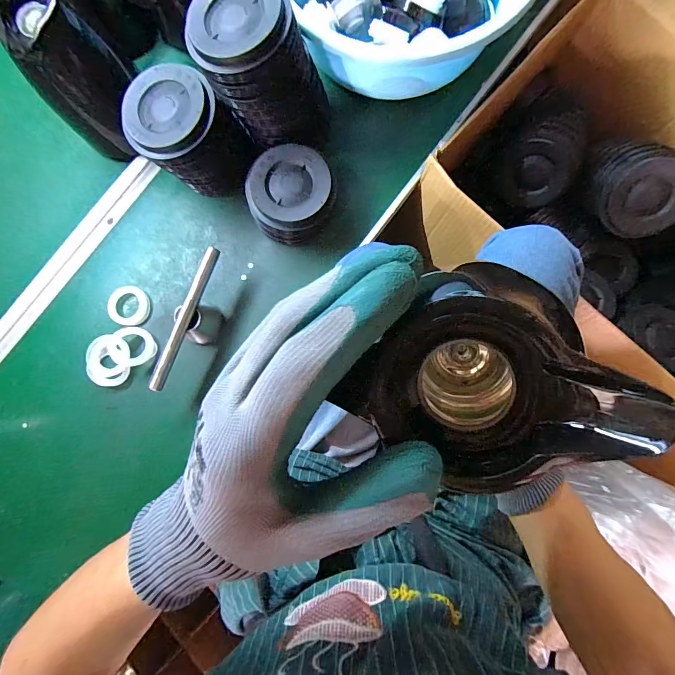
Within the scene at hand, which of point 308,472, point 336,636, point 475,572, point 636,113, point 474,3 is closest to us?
point 308,472

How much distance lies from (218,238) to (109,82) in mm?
236

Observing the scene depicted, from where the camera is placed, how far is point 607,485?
50.2cm

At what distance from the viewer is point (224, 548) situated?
0.15 m

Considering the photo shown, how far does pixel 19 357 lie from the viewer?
572 mm

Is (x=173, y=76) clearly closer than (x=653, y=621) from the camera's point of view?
No

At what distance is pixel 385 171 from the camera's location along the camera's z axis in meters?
0.63

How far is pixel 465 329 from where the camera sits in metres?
0.17

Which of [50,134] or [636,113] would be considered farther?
[50,134]

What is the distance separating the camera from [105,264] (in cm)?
58.2

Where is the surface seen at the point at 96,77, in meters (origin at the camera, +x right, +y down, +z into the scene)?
(-0.313, -0.338, 0.490)

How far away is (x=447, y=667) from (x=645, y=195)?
66.6 cm

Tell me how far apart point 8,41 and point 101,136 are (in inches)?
5.26

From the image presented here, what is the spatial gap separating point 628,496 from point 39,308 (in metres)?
0.87

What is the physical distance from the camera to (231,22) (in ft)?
1.38

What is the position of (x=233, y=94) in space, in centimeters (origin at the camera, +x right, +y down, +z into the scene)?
(-13.3, -31.1, 48.2)

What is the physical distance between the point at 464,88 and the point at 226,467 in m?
0.68

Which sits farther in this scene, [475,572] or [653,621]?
[475,572]

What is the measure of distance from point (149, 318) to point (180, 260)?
0.10 m

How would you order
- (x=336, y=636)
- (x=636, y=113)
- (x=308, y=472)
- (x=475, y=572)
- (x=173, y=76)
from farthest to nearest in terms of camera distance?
1. (x=636, y=113)
2. (x=173, y=76)
3. (x=475, y=572)
4. (x=336, y=636)
5. (x=308, y=472)

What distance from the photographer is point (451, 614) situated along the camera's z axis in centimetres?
29.2

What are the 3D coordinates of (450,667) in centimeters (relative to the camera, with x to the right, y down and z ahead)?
(6.7, 19.6, 22.4)

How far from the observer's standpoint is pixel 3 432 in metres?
0.59
